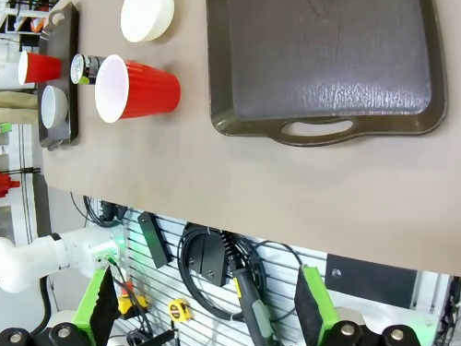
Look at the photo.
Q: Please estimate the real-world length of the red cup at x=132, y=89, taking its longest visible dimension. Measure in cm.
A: Around 13.4 cm long.
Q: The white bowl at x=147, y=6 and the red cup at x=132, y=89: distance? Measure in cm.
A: Close to 16.7 cm.
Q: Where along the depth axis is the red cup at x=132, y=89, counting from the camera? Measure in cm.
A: Looks like 43.5 cm.
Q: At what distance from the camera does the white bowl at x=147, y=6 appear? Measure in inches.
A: The camera is 19.2 in from the white bowl at x=147, y=6.
